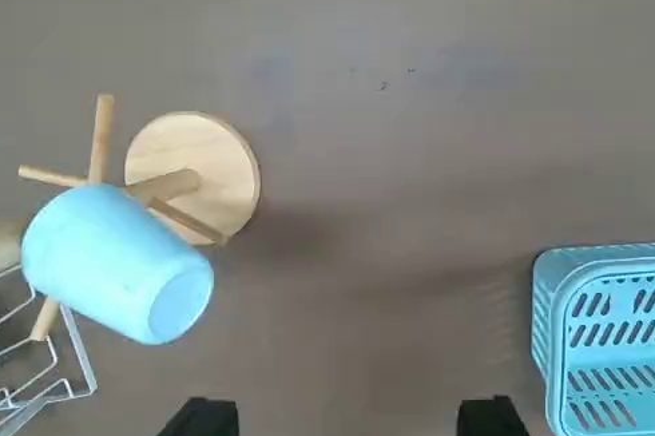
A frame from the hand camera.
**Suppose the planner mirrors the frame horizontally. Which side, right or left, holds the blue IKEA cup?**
right

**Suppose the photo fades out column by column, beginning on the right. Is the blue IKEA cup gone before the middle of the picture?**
no

